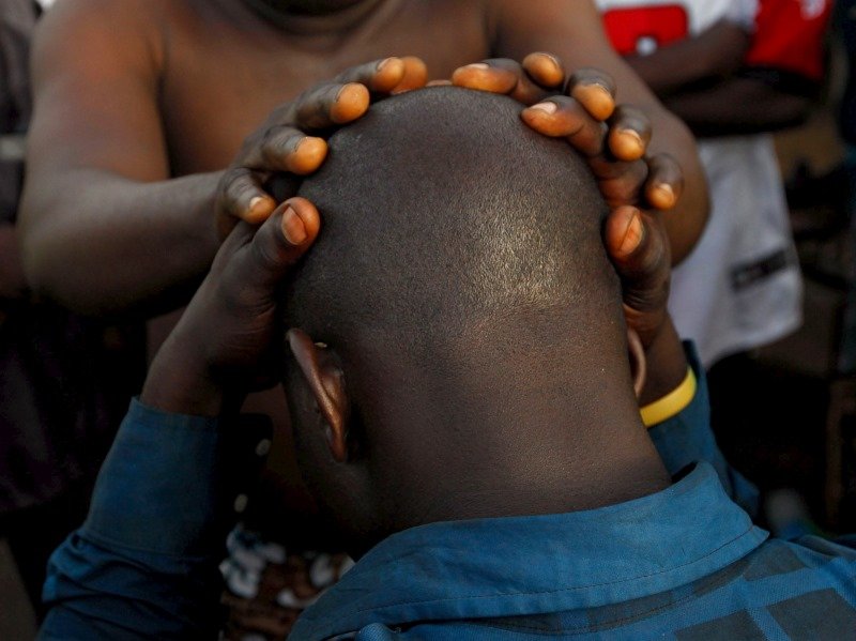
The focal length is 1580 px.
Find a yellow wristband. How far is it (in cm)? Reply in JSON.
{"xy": [670, 401], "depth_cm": 79.8}
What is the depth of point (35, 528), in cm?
101.0
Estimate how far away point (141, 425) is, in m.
0.753
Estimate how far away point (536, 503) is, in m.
0.636
